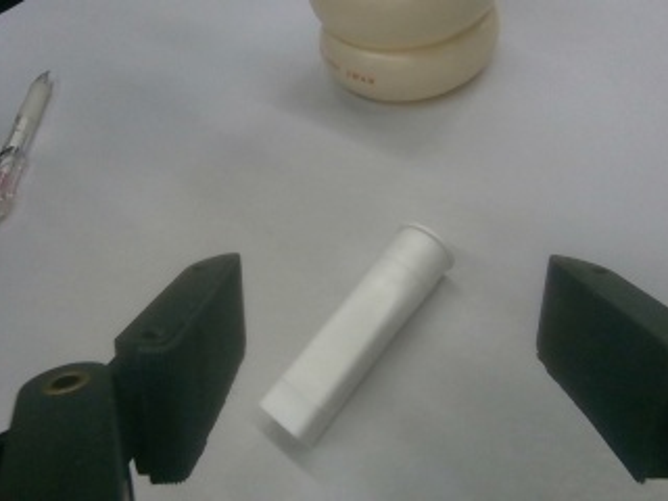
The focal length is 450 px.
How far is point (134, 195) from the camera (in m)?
0.25
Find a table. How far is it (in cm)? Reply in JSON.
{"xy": [637, 157], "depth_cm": 21.1}
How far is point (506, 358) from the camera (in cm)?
16.8
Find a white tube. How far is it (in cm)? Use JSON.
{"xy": [358, 332], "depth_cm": 15.9}
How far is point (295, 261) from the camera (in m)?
0.21
